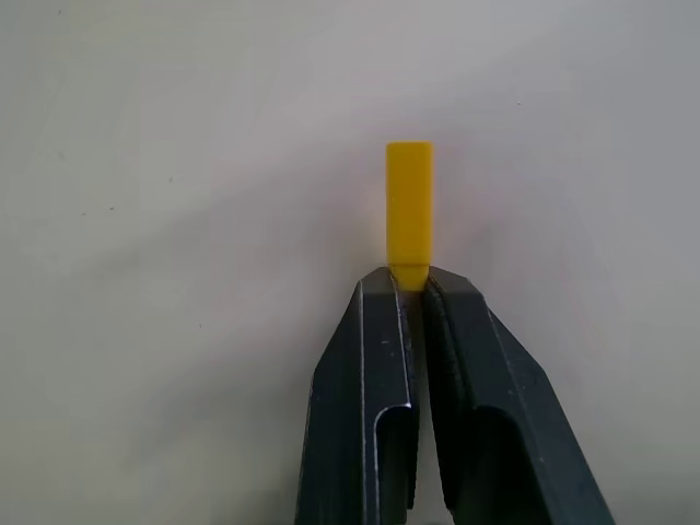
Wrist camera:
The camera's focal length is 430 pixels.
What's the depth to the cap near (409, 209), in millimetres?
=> 90 mm
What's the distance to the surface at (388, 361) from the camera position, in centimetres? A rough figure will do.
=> 7 cm
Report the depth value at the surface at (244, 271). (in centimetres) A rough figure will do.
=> 11 cm
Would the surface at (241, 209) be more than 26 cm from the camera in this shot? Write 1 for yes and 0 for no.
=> 0
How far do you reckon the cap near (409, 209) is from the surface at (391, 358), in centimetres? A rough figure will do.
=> 4 cm
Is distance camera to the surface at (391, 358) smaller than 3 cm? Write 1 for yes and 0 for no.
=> 0
